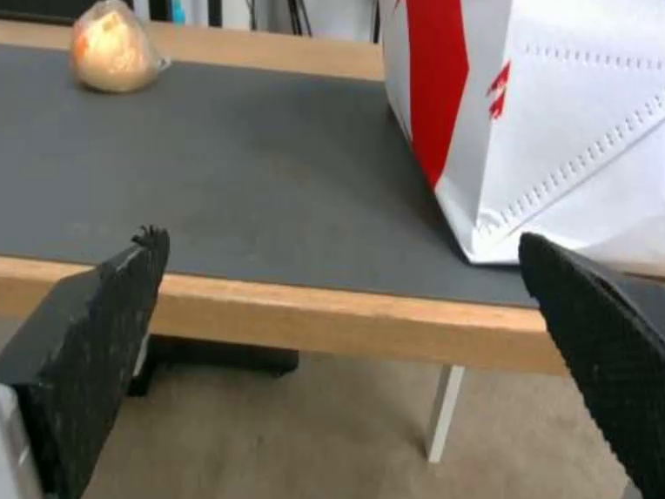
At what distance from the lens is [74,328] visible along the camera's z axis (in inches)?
3.14

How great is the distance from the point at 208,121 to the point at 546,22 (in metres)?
0.30

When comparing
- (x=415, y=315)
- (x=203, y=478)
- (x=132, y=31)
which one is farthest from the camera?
(x=203, y=478)

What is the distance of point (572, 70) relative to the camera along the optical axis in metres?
0.22

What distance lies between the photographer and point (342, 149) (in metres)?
0.39

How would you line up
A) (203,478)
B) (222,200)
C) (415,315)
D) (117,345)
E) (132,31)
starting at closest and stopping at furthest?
1. (117,345)
2. (415,315)
3. (222,200)
4. (132,31)
5. (203,478)

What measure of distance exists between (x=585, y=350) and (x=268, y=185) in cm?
25.3

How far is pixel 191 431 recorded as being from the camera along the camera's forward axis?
1.15 m

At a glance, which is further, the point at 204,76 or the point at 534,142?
the point at 204,76

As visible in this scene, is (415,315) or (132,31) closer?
(415,315)

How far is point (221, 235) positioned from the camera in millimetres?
268

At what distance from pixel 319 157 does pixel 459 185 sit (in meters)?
0.15

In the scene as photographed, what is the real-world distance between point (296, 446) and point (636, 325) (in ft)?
3.79

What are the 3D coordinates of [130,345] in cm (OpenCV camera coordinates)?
(-4.8, 1.7, 10.0)

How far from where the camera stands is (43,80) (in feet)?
1.52

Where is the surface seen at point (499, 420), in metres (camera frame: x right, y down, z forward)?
(0.513, 0.394, 1.324)

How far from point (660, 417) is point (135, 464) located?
3.946ft

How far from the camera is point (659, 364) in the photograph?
3.15 inches

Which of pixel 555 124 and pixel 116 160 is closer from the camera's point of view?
pixel 555 124

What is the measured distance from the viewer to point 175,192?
30.2cm

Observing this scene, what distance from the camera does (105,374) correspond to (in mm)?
89

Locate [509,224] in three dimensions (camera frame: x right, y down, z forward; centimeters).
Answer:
(10.3, -1.1, 25.1)

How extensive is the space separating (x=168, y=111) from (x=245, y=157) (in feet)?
0.40
